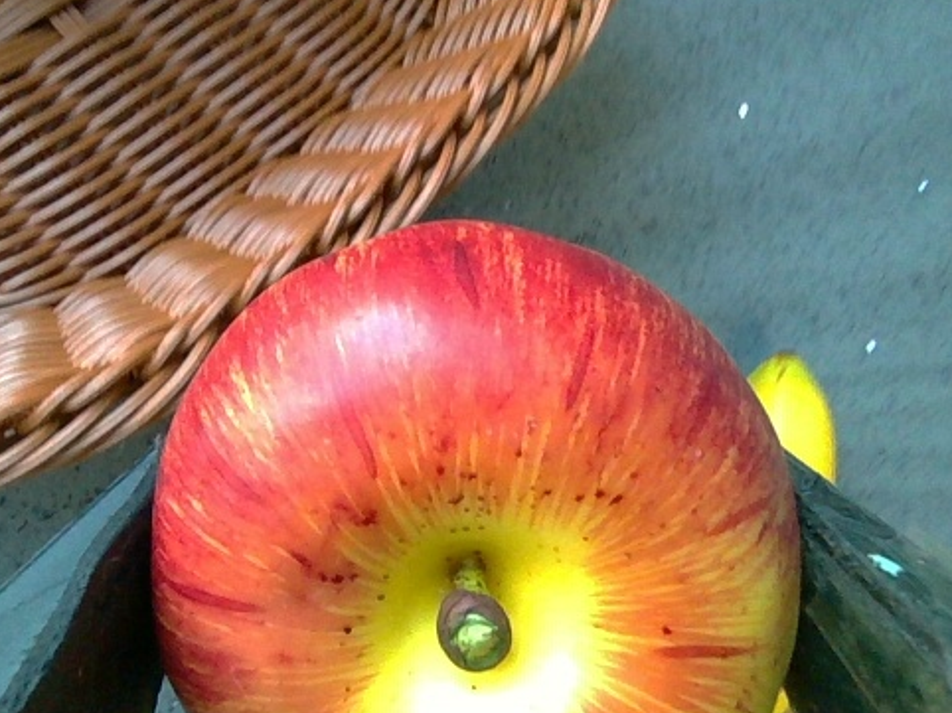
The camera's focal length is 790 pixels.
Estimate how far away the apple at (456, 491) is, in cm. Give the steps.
Physical size ≈ 6.1 cm
Edges: (157, 491), (791, 491)
Size in the image = 791 − 157 = 634 px
Distance from the camera = focal length × physical size ÷ size in the image = 790 × 6.1 ÷ 634 = 7.6 cm
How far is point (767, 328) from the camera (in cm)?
31.5
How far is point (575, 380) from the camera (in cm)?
6.8
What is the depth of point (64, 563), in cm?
7.1
